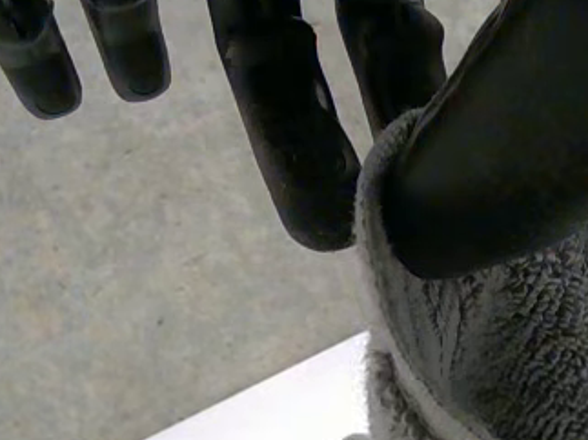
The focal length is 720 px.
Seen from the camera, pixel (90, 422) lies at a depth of 682 mm.
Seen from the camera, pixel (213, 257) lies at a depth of 718 mm.
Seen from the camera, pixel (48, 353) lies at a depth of 670 mm.
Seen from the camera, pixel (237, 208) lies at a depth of 726 mm.
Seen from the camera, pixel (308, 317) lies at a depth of 751 mm.
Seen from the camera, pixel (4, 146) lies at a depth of 658 mm.
